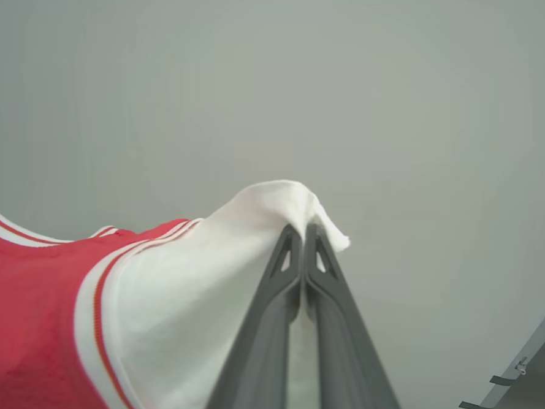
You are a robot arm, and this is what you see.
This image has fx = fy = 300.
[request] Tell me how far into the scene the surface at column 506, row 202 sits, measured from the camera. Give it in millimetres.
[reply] 423 millimetres
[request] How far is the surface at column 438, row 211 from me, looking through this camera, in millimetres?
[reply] 454 millimetres
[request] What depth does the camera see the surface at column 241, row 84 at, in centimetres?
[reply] 46.1 centimetres
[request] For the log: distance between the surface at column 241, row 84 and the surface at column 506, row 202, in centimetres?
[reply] 43.6 centimetres
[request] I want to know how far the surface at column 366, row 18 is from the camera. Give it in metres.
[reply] 0.386 metres
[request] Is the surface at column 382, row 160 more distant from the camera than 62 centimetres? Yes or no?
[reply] no
